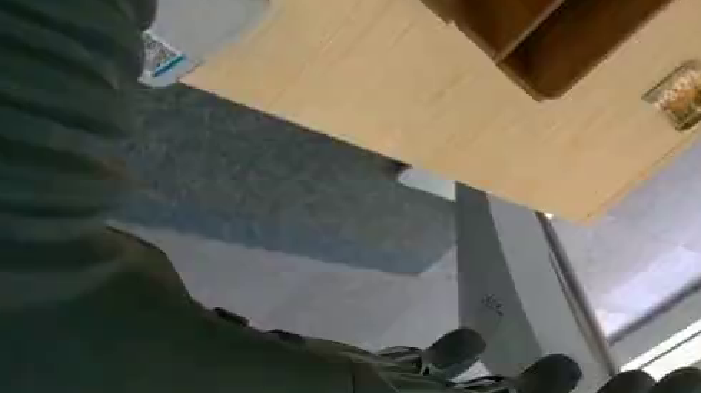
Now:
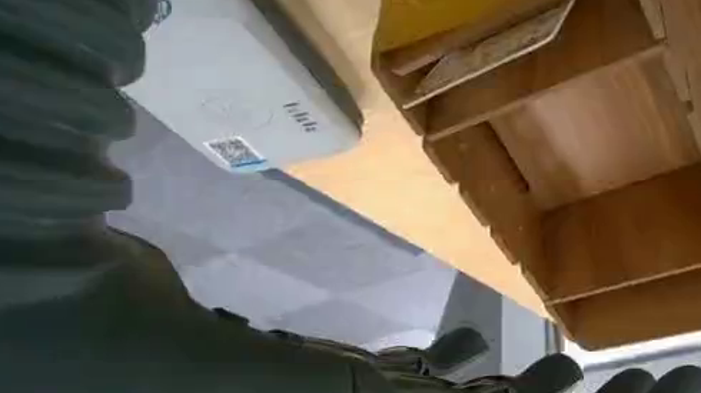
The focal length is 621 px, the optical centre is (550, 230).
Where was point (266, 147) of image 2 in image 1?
[176, 36]
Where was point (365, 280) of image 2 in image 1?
[378, 322]
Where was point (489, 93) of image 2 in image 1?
out of view
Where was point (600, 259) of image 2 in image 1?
out of view
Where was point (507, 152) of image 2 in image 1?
out of view
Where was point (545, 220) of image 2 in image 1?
out of view
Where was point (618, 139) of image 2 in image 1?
out of view
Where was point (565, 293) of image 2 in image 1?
[509, 39]
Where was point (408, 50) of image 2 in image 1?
out of view
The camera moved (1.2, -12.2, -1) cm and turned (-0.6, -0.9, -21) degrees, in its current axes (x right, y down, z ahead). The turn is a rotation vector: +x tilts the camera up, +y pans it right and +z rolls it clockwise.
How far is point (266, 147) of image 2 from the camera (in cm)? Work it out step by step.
Same point in image 1: (176, 36)
Lens distortion: small
Without the rotation = (176, 36) rotated by (0.6, 0.9, 21) degrees = (282, -89)
Parallax in y = -89 - 147 = -236 px
Pixels from centre = -89 - 230 = -319 px
Depth = (focal length * move down - pixels from centre * move ahead) / parallax = (621 * (-12.2) - (-319) * (-1)) / (-236) = (-7576.2 - 319) / (-236) = -7895.2 / (-236) = 33.5 cm
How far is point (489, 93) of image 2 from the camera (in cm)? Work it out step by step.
Same point in image 1: out of view, so can't triangulate
Depth ~ 23.6 cm
